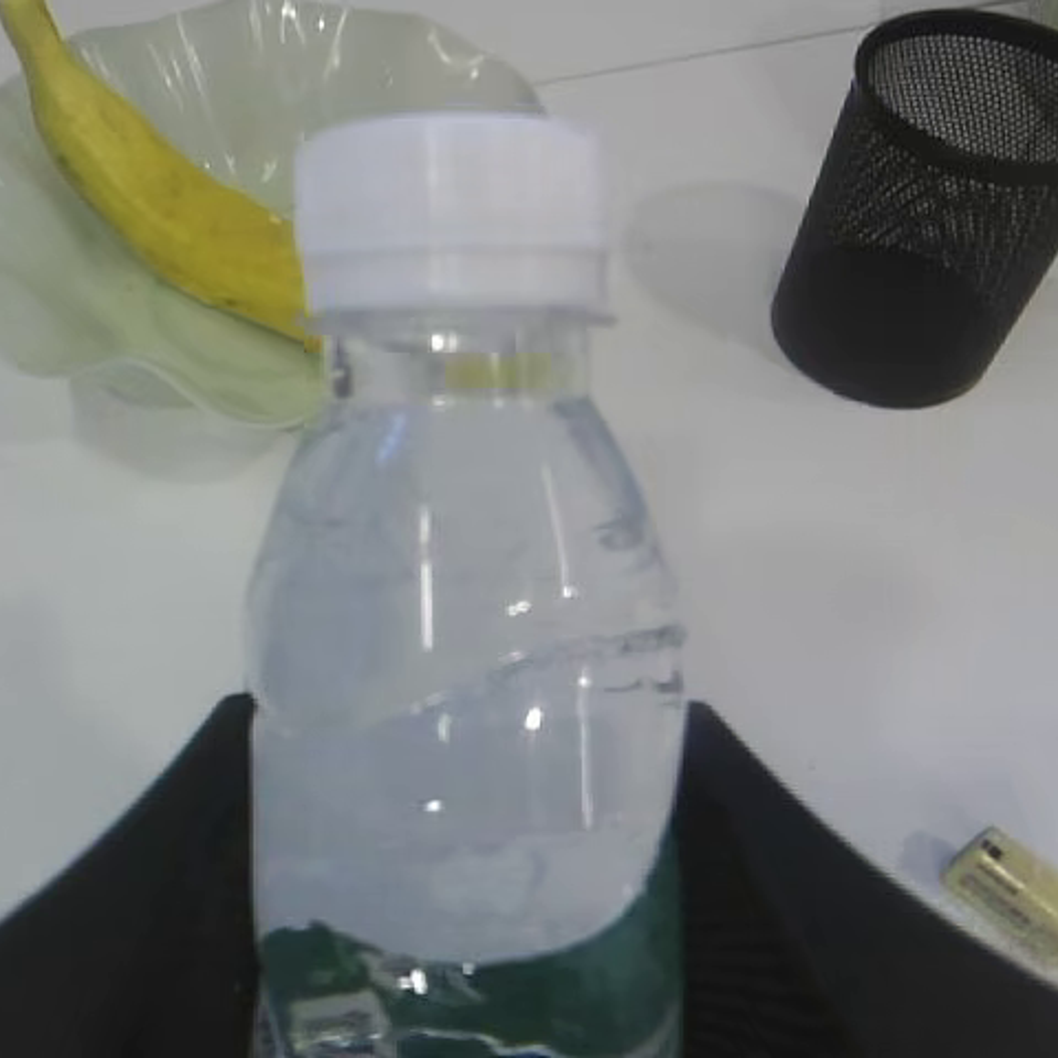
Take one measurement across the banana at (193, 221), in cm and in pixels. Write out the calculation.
Actual size ≈ 13.2 cm
Edges: (22, 65), (298, 318)
Apparent size = √((298 - 22)² + (318 - 65)²) = 374 px
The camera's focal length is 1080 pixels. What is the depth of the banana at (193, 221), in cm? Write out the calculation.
Distance from the camera = focal length × actual size / apparent size = 1080 × 13.2 / 374 = 38.1 cm
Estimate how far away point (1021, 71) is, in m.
0.355
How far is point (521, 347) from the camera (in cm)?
10.3
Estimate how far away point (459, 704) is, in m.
0.097
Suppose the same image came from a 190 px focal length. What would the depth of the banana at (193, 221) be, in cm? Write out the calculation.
Distance from the camera = focal length × actual size / apparent size = 190 × 13.2 / 374 = 6.7 cm
